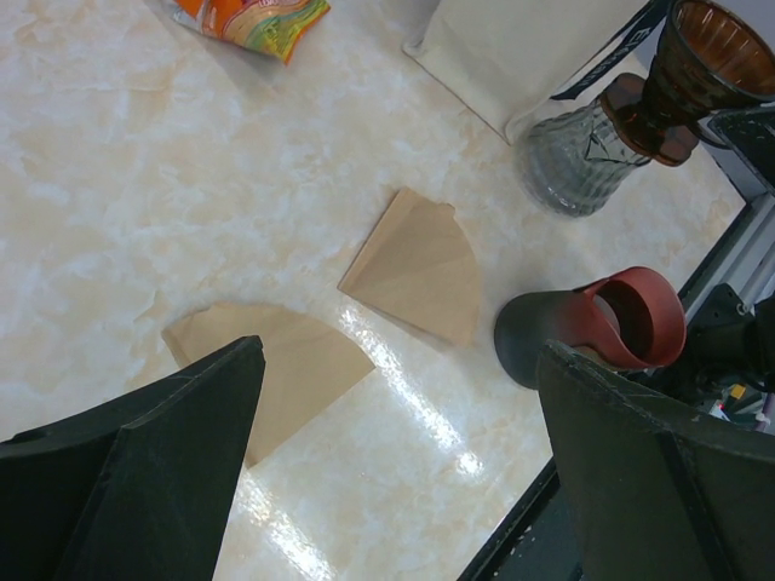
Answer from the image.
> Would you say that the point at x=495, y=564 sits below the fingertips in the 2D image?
yes
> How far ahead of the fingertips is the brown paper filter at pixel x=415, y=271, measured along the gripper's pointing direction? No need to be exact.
~184 millimetres
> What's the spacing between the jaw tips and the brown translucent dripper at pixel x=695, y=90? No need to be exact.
~320 millimetres
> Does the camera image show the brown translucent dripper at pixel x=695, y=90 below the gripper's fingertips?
no
